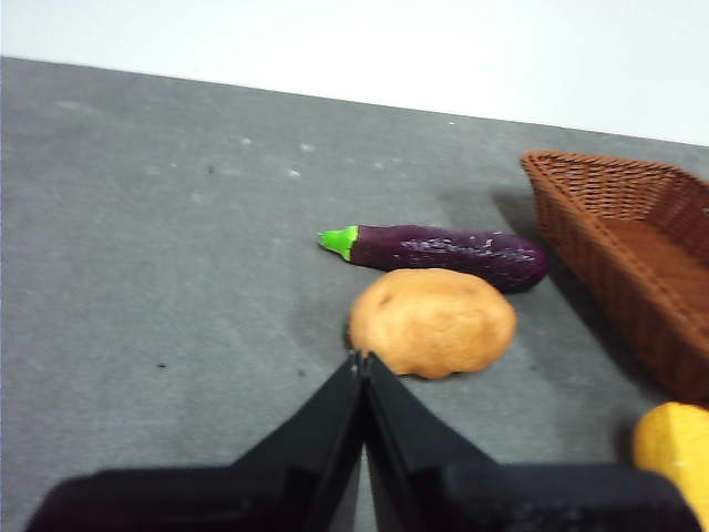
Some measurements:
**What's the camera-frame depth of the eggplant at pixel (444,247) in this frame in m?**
0.364

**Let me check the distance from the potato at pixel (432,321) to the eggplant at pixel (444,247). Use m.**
0.110

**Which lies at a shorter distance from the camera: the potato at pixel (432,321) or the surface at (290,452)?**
surface at (290,452)

